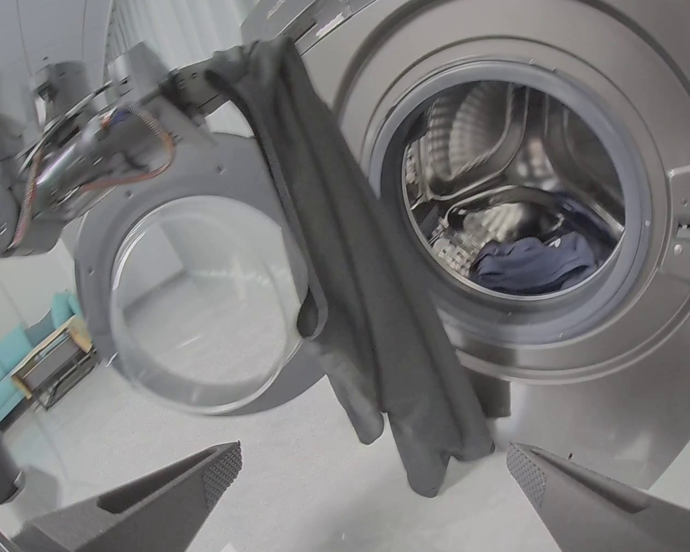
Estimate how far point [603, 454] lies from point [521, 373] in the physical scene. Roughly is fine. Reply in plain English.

In the real scene, point [521, 373] and point [603, 454] are separated by 8 inches, point to point.

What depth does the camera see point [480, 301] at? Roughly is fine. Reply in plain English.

The camera sees point [480, 301] at a depth of 16 inches.

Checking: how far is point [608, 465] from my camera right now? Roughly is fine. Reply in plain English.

In camera coordinates, point [608, 465] has a depth of 11 inches.

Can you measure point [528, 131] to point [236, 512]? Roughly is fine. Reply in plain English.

The real-world distance between point [528, 131] and point [236, 512] is approximately 40 inches.

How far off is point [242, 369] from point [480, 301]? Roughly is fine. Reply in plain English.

The direct distance between point [480, 301] and point [242, 369] works out to 16 inches.

